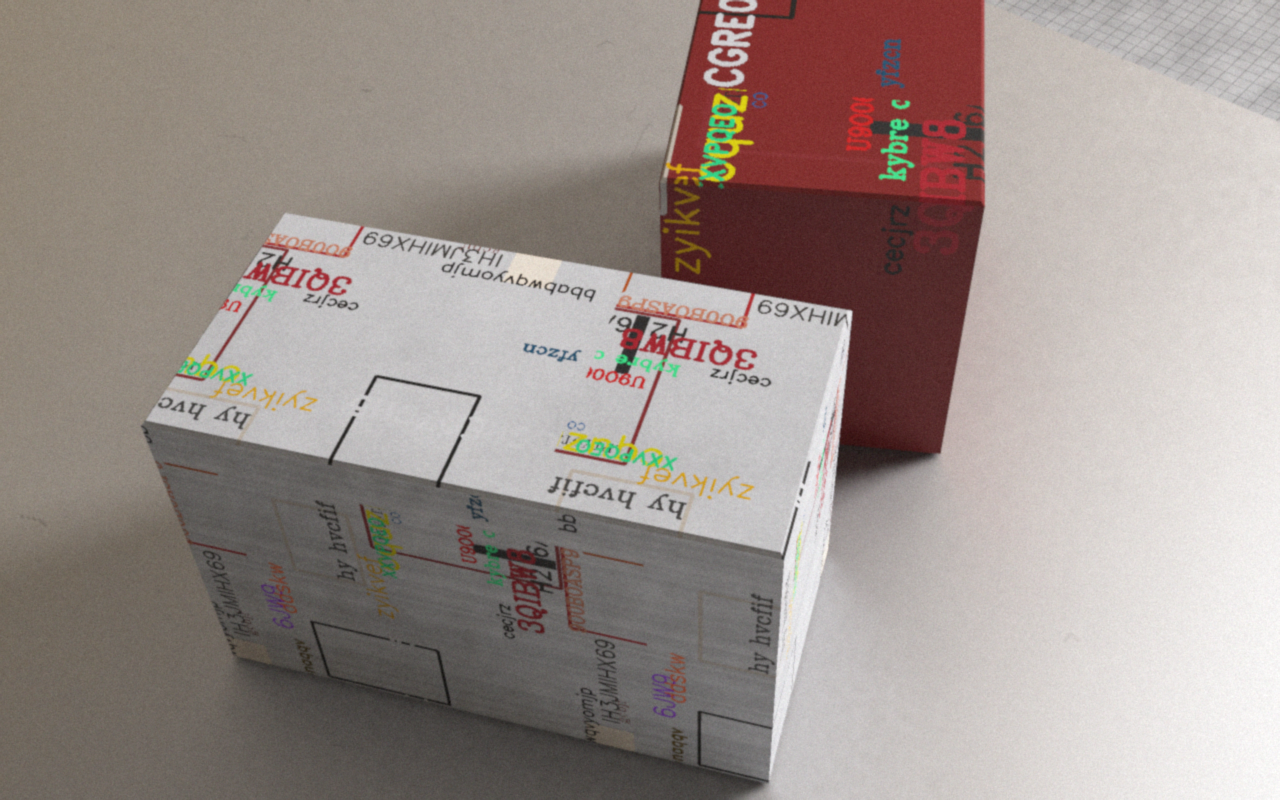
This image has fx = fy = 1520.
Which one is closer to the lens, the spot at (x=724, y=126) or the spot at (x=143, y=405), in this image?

The spot at (x=724, y=126) is nearer.

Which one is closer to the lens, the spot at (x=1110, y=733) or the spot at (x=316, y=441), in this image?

The spot at (x=316, y=441) is nearer.

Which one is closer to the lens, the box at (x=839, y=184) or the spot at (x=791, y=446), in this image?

The spot at (x=791, y=446) is nearer.

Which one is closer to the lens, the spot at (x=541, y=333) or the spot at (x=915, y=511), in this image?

The spot at (x=541, y=333) is nearer.

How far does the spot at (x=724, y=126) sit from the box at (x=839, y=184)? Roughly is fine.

I get 3 cm.

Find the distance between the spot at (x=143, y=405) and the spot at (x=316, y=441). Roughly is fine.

About 13 cm, straight-line.

